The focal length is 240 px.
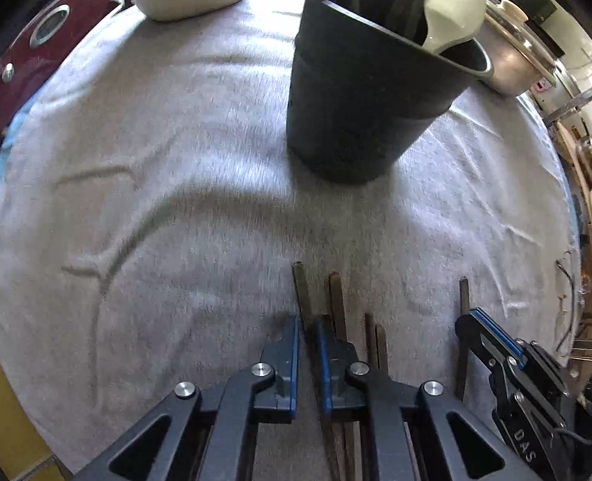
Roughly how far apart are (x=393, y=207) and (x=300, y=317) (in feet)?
0.289

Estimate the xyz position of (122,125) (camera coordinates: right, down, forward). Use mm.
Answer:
(-133, -91, 136)

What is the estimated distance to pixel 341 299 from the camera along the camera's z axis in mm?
128

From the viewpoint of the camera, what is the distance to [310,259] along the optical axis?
0.132 m

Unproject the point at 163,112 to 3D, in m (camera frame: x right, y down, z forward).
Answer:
(-0.096, -0.095, 0.141)

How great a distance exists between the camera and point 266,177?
138 mm

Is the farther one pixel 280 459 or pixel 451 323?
pixel 451 323

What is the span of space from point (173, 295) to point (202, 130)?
0.104m

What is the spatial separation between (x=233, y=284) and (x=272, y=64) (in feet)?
0.559

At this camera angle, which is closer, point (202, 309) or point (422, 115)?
point (422, 115)

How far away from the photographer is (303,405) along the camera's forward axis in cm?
11.5

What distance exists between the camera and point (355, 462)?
109mm

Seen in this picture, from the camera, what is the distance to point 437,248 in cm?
14.3

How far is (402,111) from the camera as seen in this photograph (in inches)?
2.97

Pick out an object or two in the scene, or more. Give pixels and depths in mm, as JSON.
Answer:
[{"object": "bench", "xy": [164, 226], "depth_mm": 126}, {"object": "black holder", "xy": [354, 107], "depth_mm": 82}]

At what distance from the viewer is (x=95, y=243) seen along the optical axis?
119mm

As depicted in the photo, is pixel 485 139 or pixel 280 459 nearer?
pixel 280 459

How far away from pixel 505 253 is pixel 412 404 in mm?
175
